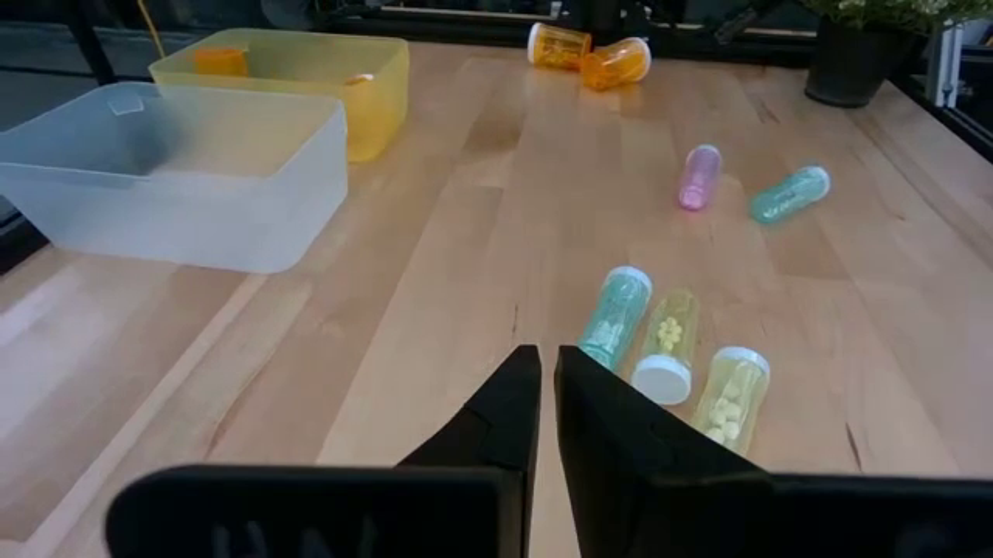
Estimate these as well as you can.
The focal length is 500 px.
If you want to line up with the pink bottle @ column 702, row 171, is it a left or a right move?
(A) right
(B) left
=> A
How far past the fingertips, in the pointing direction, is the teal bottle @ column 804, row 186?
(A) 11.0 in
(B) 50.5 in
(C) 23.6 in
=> A
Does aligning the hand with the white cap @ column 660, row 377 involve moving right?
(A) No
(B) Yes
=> B
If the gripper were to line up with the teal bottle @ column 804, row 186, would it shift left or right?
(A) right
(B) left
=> A
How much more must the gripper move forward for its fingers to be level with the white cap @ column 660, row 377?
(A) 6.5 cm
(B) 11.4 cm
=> B
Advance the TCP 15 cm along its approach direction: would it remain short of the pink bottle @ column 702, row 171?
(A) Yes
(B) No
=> A
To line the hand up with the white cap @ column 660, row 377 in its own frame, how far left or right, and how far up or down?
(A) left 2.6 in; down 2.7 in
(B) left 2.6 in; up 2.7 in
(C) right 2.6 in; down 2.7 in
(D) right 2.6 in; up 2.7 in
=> C
